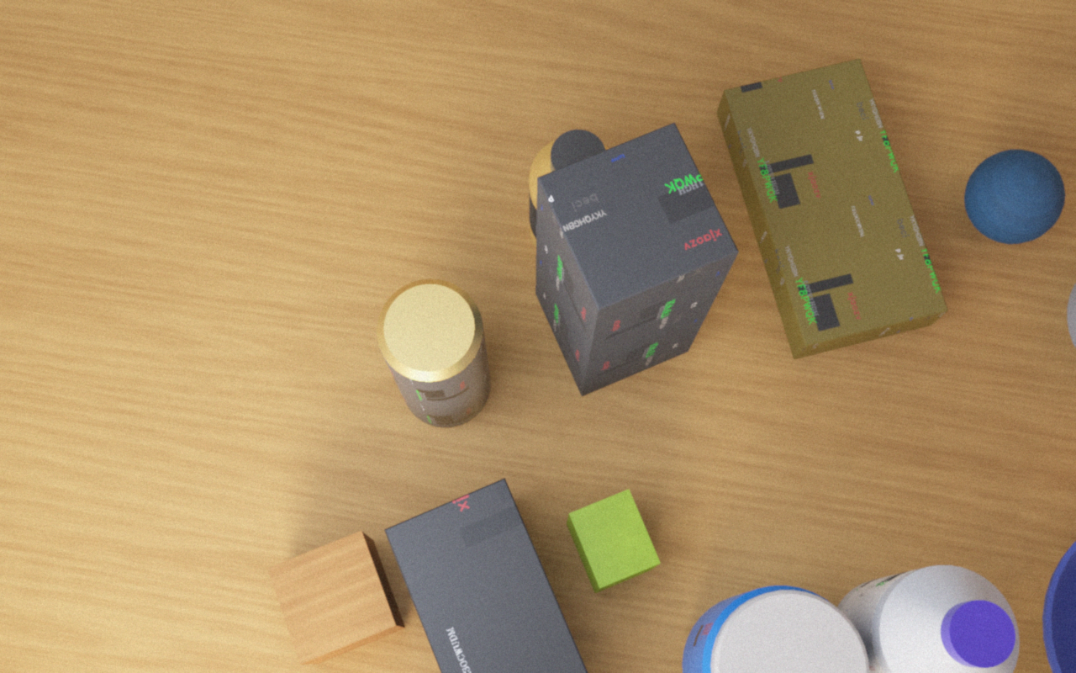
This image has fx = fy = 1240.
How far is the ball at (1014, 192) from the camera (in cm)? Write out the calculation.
Real size ≈ 5.5 cm
Endpoints: (1014, 150), (1014, 243)
Size in the image = 243 - 150 = 93 px
Depth = focal length × real size / size in the image = 1240 × 5.5 / 93 = 73.3 cm
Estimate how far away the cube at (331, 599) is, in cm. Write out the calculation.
Real size ≈ 5.8 cm
Endpoints: (284, 617), (388, 579)
Size in the image = √((388 - 284)² + (617 - 579)²) = 111 px
Depth = focal length × real size / size in the image = 1240 × 5.8 / 111 = 64.8 cm
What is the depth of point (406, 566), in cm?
64.1
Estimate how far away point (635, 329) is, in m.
0.629
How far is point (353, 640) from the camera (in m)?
0.655
